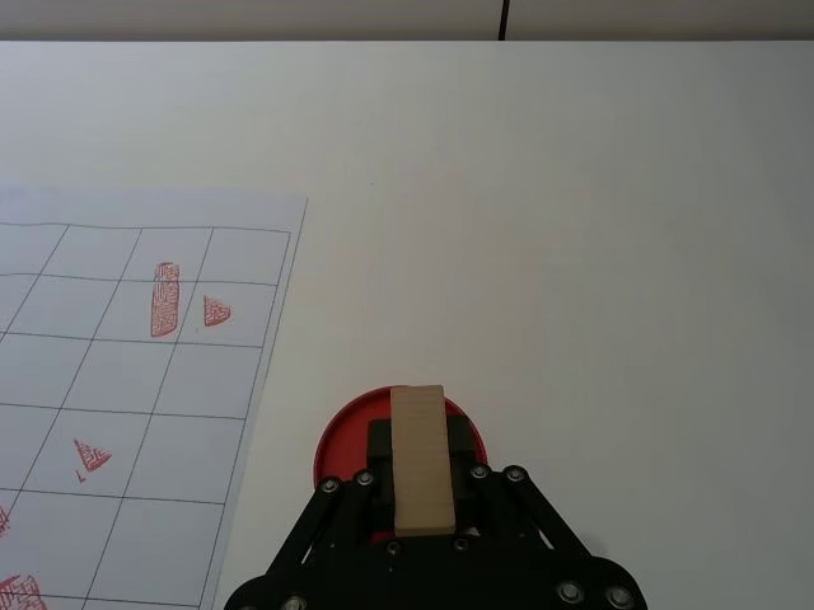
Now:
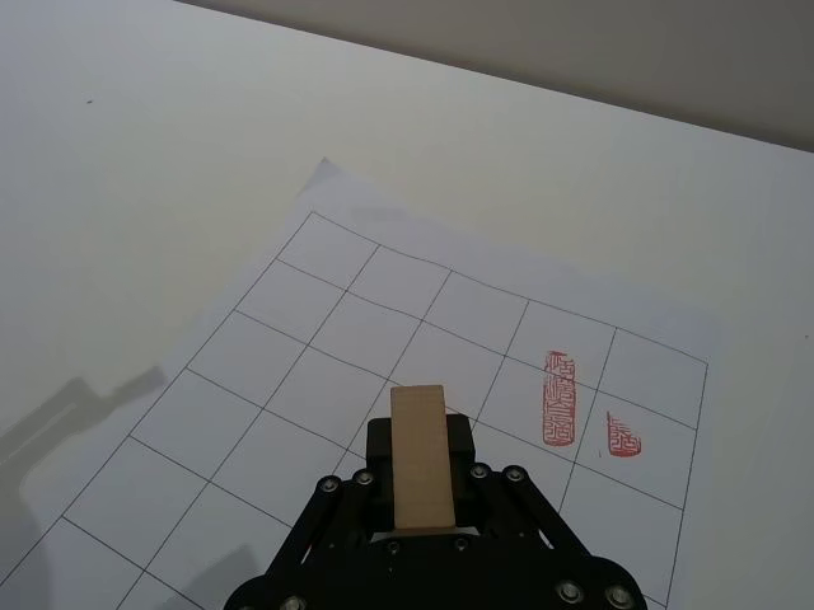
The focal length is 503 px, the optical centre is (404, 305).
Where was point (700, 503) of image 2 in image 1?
[278, 337]
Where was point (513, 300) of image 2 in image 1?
[125, 234]
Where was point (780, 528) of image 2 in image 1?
[337, 333]
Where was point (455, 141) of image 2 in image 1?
[69, 113]
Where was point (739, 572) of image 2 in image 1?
[305, 373]
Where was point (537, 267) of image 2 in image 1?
[147, 201]
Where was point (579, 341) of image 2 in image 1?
[182, 249]
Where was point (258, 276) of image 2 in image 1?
out of view
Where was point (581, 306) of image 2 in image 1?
[185, 221]
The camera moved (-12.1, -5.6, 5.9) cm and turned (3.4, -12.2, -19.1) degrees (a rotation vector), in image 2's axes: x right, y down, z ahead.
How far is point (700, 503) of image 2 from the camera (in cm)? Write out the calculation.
In image 1: (278, 337)
Lens distortion: small
Without the rotation = (278, 337) rotated by (-3.4, 12.2, 19.1) degrees = (377, 341)
Shift in x = 377 − 700 = -323 px
Pixels from centre = 377 − 404 = -27 px
Depth = (focal length × move right − pixels from centre × move ahead) / shift = (503 × (-12.1) − (-27) × 5.9) / (-323) = (-6086.3 − (-159.3)) / (-323) = -5927 / (-323) = 18.3 cm
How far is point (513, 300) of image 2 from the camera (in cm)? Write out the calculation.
In image 1: (125, 234)
Lens distortion: small
Without the rotation = (125, 234) rotated by (-3.4, 12.2, 19.1) degrees = (282, 206)
Shift in x = 282 − 513 = -231 px
Pixels from centre = 282 − 404 = -122 px
Depth = (focal length × move right − pixels from centre × move ahead) / shift = (503 × (-12.1) − (-122) × 5.9) / (-231) = (-6086.3 − (-719.8)) / (-231) = -5366.5 / (-231) = 23.2 cm
